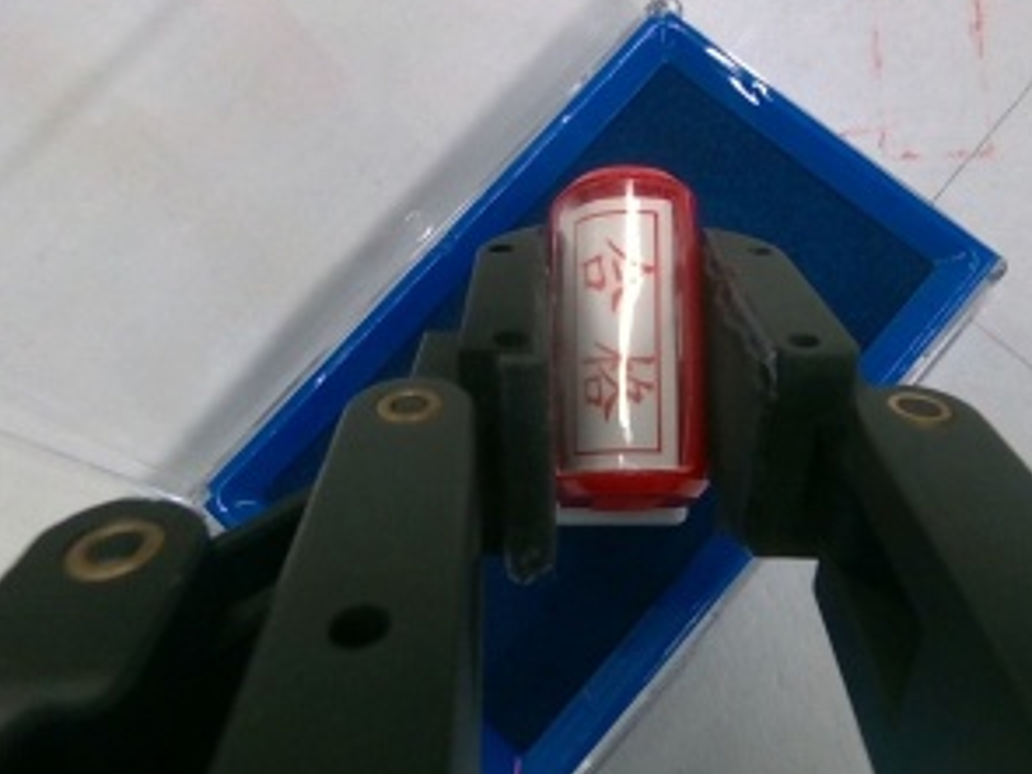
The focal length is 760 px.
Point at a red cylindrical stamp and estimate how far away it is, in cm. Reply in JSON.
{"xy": [624, 232], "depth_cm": 10.6}
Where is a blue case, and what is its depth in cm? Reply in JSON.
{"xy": [676, 113], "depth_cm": 15.1}
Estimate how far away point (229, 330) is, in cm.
16.3
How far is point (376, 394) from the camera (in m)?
0.08
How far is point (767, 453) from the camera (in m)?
0.09
